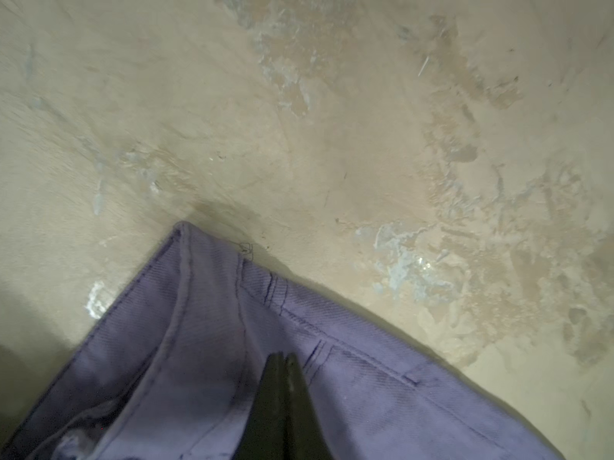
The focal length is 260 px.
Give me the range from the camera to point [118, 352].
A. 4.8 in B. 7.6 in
A. 4.8 in
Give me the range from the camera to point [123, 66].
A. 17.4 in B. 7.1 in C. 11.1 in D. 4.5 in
D. 4.5 in
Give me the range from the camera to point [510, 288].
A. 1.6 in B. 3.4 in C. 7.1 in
C. 7.1 in
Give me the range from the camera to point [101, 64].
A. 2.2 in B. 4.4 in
B. 4.4 in
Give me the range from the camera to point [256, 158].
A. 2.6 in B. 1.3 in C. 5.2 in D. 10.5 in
C. 5.2 in
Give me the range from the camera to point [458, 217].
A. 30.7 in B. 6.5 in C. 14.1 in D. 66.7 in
B. 6.5 in
